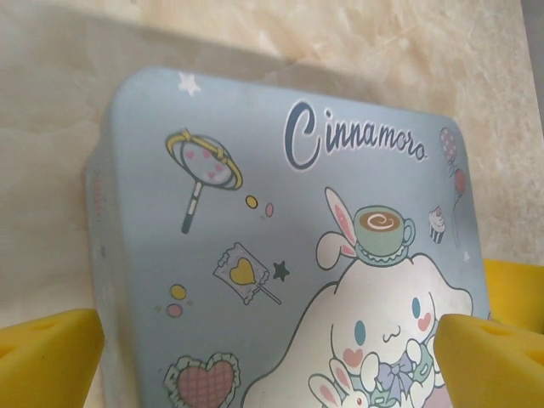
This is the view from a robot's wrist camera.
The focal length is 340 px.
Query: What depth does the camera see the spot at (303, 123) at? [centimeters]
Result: 10.8 cm
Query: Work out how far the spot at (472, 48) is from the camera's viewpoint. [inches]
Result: 15.1 in
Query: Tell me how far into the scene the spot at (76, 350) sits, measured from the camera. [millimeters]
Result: 83 mm
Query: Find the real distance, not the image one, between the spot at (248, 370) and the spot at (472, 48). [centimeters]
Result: 44.6 cm
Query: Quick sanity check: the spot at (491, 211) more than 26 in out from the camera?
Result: no
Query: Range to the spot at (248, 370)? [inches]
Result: 3.4 in
